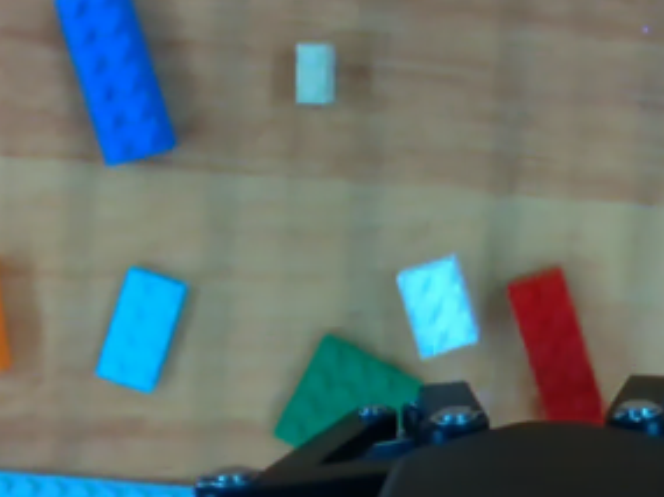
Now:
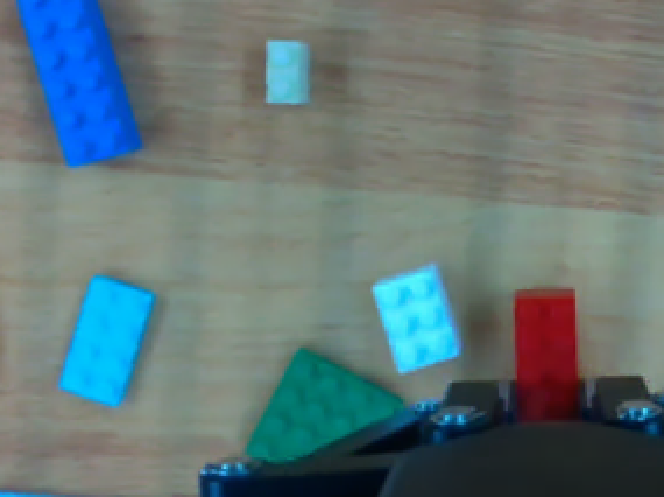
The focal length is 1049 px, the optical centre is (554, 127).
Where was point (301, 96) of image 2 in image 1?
[328, 96]
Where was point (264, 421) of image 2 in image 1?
[292, 404]
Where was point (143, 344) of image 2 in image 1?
[177, 332]
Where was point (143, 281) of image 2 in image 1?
[176, 272]
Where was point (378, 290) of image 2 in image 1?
[402, 279]
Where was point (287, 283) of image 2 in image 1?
[314, 273]
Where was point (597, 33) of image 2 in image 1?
[607, 34]
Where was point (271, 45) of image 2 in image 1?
[300, 48]
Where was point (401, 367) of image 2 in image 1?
[423, 353]
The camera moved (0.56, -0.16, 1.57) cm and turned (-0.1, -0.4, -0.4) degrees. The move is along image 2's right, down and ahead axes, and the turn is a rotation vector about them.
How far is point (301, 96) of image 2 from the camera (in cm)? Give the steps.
In image 1: (328, 96)
Lens distortion: small
With the camera's turn undone = (328, 96) rotated by (0.1, 0.4, 0.4) degrees = (336, 93)
Disparity in x = 336 − 301 = 35 px
Pixels from centre = 336 − 554 = -218 px
Depth = (focal length × move right − pixels from centre × move ahead) ÷ disparity = (1049 × 0.56 − (-218) × 1.57) ÷ 35 = (587.44 − (-342.26)) ÷ 35 = 929.7 ÷ 35 = 26.6 cm
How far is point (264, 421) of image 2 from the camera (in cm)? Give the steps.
In image 1: (292, 404)
Lens distortion: small
With the camera's turn undone = (292, 404) rotated by (0.1, 0.4, 0.4) degrees = (298, 400)
Disparity in x = 298 − 264 = 34 px
Pixels from centre = 298 − 554 = -256 px
Depth = (focal length × move right − pixels from centre × move ahead) ÷ disparity = (1049 × 0.56 − (-256) × 1.57) ÷ 34 = (587.44 − (-401.92)) ÷ 34 = 989.36 ÷ 34 = 29.1 cm
